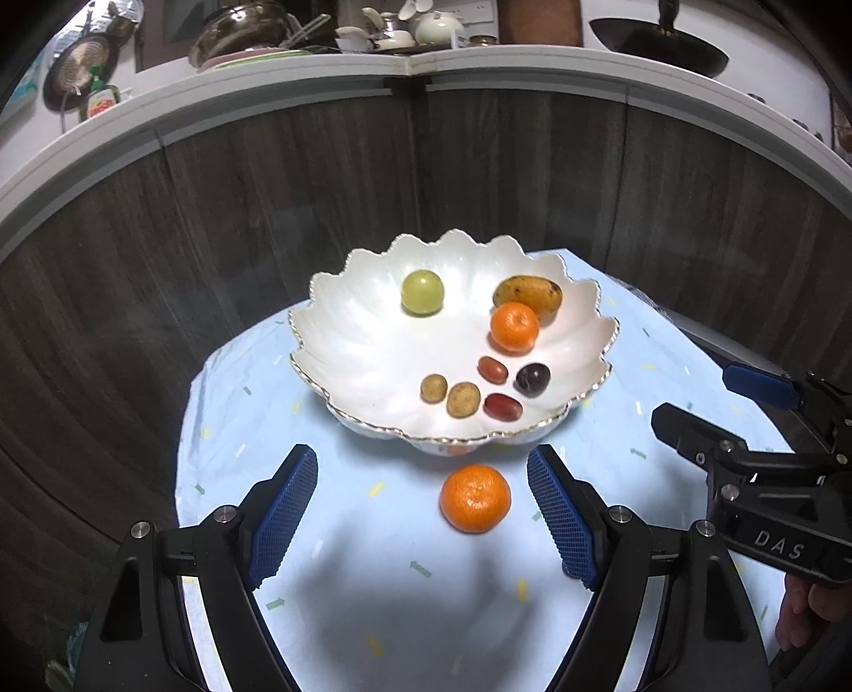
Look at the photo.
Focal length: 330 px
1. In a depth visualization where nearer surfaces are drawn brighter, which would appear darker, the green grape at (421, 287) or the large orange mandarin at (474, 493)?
the green grape
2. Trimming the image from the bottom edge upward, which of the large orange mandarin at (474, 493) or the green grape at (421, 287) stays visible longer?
the green grape
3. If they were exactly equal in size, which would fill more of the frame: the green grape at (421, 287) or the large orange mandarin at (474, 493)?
the large orange mandarin
